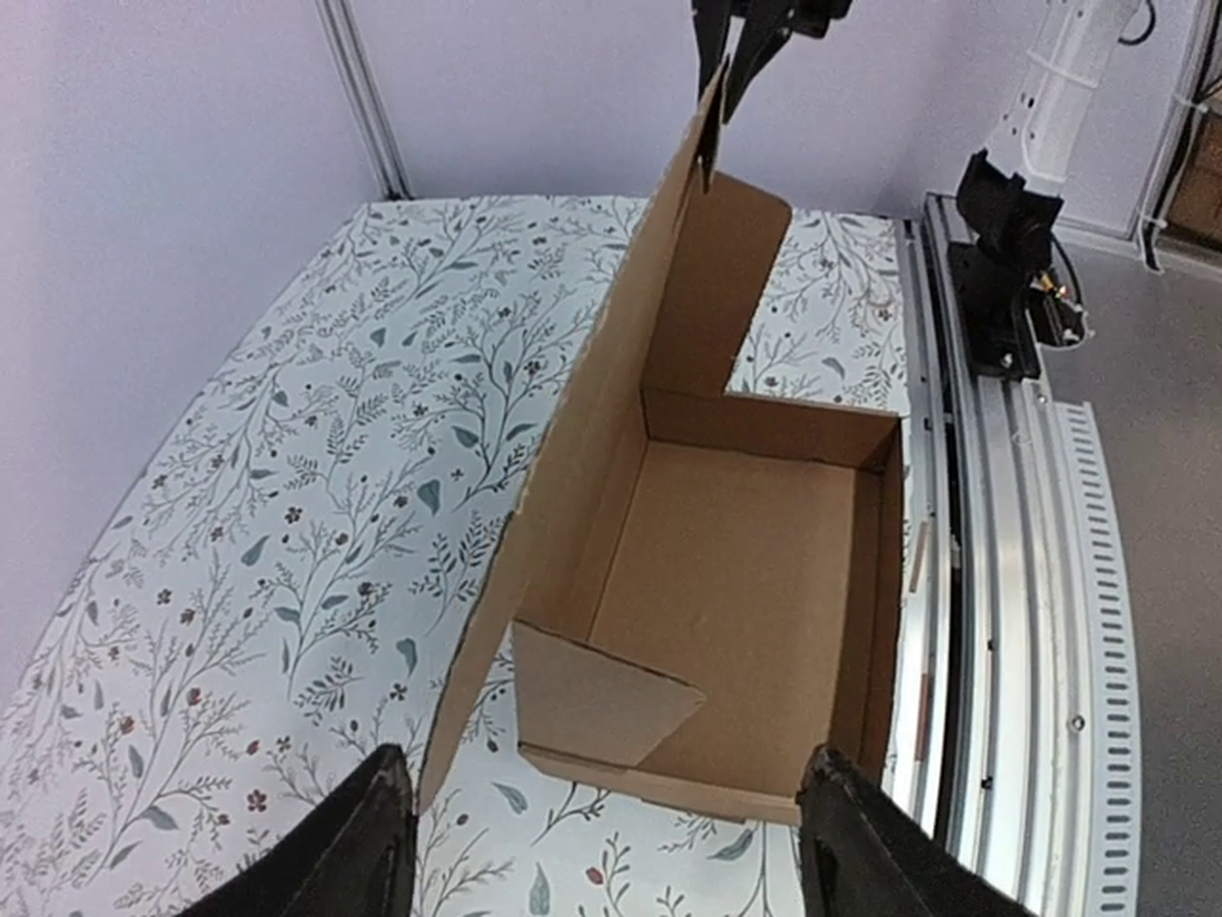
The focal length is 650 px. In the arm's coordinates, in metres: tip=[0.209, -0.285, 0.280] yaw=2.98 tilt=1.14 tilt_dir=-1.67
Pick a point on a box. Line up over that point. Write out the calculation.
Box: pixel (694, 577)
Where the gripper would land: (667, 871)
Error right in the picture ≈ 0.022 m
Error up in the picture ≈ 0.186 m
Picture right, in the arm's axes = (cos(yaw), sin(yaw)) = (cos(2.98), sin(2.98)) = (-0.987, 0.161)
Picture up, in the arm's axes = (-sin(yaw), cos(yaw)) = (-0.161, -0.987)
Move = error right × picture right + error up × picture up = 0.022 × (-0.987, 0.161) + 0.186 × (-0.161, -0.987) = (-0.052, -0.180) m
New position = tip + move = (0.209, -0.285) + (-0.052, -0.180) = (0.157, -0.465) m
Length of the move = √((-0.052)² + (-0.180)²) = 0.187 m
Lined up before moving (within 0.02 m)? 0.187 ≥ 0.02, so no
